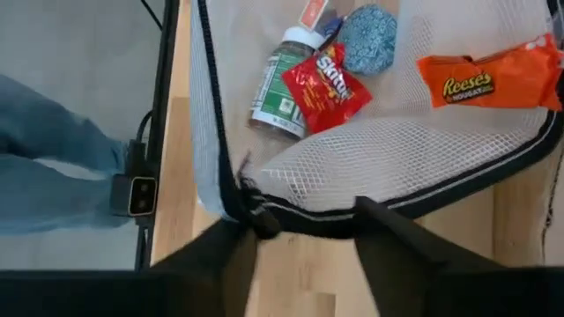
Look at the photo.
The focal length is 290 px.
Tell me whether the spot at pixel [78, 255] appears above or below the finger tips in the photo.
Below.
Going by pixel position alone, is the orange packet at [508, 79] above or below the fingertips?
Above.
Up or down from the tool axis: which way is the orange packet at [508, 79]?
Up.
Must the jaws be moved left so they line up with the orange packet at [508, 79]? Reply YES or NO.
NO.
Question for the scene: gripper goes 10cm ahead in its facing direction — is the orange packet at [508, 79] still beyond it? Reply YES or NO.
NO.
